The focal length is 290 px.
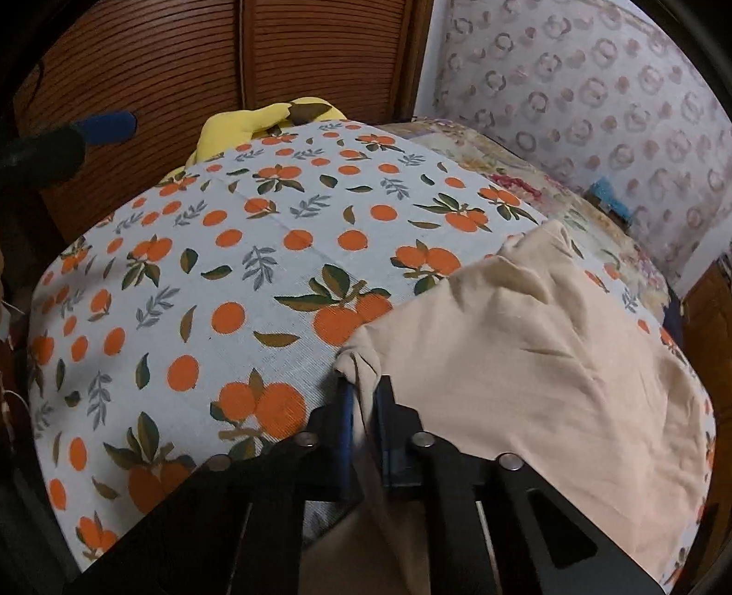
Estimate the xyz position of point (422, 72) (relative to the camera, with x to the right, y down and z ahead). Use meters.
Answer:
(0.404, -1.634, 1.573)

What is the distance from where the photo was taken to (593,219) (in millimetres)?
829

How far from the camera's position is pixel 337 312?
155mm

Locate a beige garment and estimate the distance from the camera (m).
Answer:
(540, 358), 0.130 m

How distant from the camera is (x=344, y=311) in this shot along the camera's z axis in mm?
156

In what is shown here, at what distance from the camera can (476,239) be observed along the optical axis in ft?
0.676

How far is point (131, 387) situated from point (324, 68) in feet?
3.361

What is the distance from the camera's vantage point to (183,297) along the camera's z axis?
151 mm

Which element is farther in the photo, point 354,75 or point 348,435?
point 354,75

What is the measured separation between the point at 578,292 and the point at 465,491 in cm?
16.4

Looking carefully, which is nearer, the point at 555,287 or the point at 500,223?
the point at 555,287

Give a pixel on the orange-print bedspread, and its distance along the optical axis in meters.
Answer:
(235, 284), 0.161 meters

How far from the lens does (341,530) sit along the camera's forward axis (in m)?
0.086

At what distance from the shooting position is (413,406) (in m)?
0.120

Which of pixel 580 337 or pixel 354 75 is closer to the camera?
pixel 580 337

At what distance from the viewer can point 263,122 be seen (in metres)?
0.453

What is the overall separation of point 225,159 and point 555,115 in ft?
6.222

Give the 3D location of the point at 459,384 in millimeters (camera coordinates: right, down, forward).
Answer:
(44, 41, 126)

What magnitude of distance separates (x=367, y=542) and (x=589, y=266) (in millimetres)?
276
